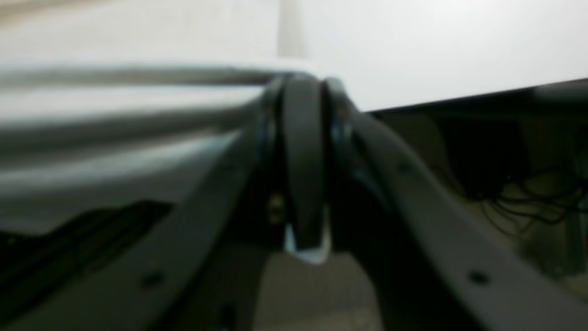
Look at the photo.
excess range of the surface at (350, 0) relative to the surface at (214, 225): 5.4 in.
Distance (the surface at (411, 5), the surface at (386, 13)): 0.6 in.
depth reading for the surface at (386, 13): 8.3 in.
